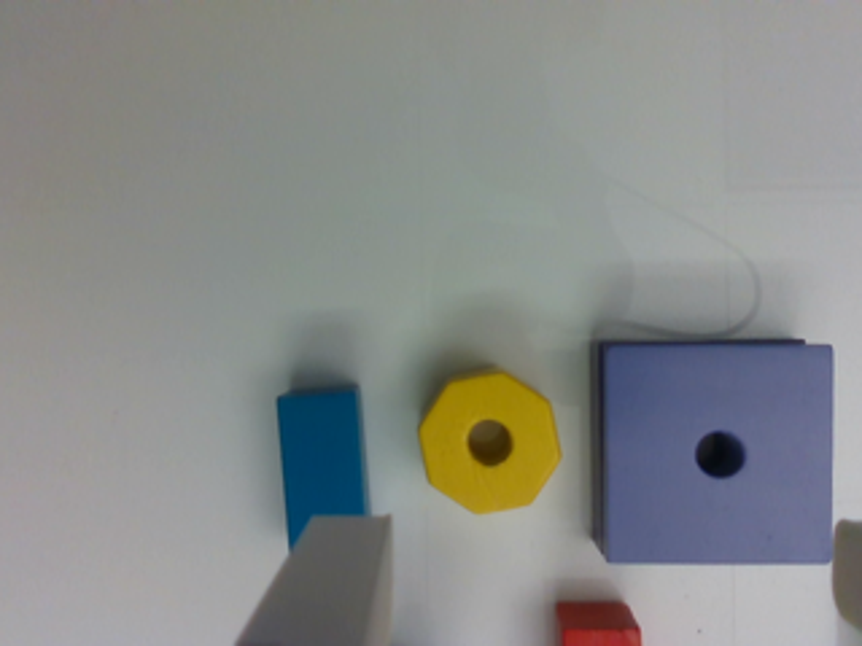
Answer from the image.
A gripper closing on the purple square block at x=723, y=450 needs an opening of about 8.1 centimeters.
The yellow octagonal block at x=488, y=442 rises 2.9 centimeters from the table.
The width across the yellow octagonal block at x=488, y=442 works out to 4.9 centimeters.
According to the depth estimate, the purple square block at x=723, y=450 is 31.2 centimeters from the camera.
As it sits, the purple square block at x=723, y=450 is 2.9 centimeters tall.
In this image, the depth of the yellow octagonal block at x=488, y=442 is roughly 31.8 centimeters.
